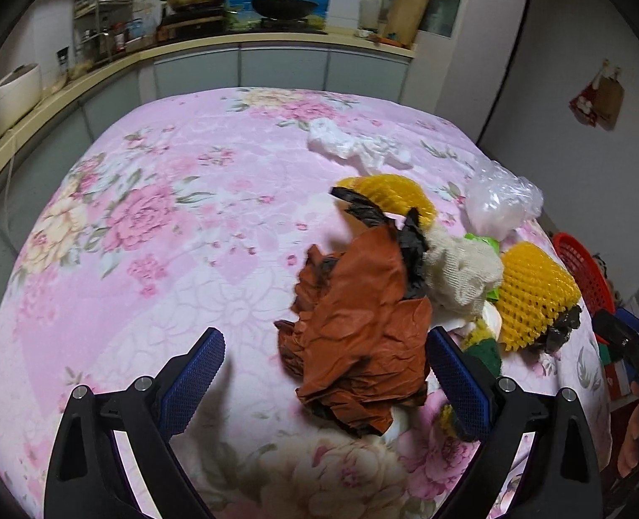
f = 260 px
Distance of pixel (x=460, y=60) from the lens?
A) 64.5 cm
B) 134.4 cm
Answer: A)
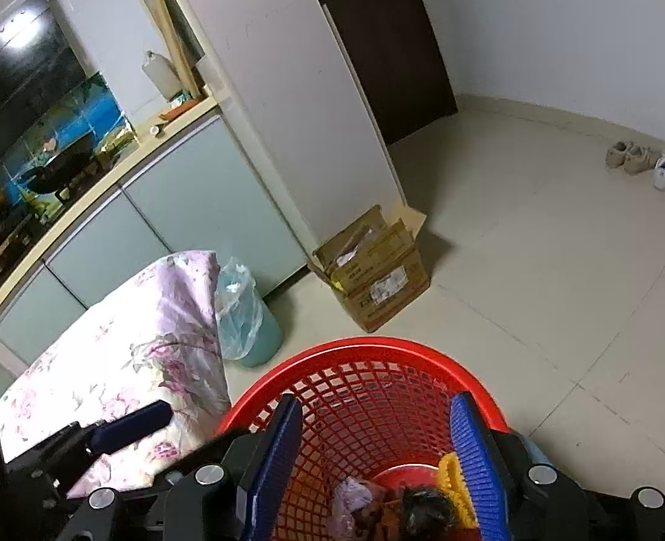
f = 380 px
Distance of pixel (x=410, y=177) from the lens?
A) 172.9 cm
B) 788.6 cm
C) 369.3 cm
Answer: A)
